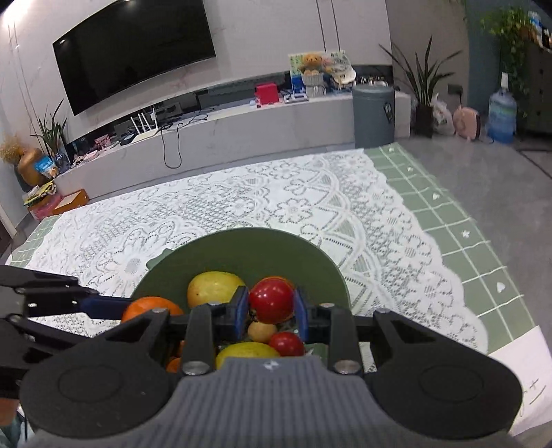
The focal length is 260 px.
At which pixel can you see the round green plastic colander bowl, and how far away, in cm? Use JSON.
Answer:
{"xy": [242, 255], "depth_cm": 27.2}

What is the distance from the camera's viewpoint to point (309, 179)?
485 mm

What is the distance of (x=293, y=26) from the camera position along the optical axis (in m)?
1.29

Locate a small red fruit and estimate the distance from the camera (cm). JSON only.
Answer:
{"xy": [287, 343], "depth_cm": 21.3}

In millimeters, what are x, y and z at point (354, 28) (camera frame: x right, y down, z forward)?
(554, -1377, 1282)

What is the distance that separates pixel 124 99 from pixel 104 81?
0.773 ft

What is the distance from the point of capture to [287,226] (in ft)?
1.27

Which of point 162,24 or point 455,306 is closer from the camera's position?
point 455,306

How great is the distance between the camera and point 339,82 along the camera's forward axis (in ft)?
4.77

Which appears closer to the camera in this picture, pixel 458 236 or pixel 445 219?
pixel 458 236

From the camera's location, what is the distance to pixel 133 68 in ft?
4.29

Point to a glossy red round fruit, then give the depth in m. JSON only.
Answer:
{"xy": [271, 299], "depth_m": 0.145}

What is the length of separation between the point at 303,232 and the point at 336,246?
57 millimetres

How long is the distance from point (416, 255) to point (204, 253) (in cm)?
26.1

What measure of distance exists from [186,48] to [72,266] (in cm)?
151.8

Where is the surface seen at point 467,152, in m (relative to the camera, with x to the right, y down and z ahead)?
(1.321, -0.542, 1.324)

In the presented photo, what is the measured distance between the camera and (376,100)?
1.17 meters

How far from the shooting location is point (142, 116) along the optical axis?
61.96 inches

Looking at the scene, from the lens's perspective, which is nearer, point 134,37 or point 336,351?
point 336,351

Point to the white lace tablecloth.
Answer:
(242, 200)

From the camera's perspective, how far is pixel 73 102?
1366 millimetres
